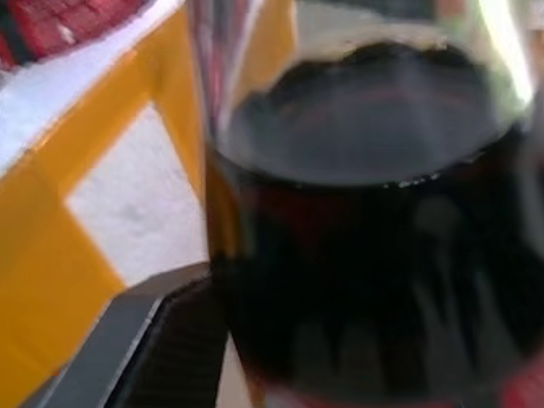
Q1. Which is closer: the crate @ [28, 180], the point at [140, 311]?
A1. the point at [140, 311]

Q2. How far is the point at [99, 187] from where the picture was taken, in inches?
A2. 5.9 in

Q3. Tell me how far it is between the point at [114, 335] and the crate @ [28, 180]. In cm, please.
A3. 7.0 cm

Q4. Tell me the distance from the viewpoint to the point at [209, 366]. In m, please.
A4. 0.085 m

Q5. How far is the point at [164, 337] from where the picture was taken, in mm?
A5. 73 mm

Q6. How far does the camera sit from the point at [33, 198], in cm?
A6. 13.3 cm

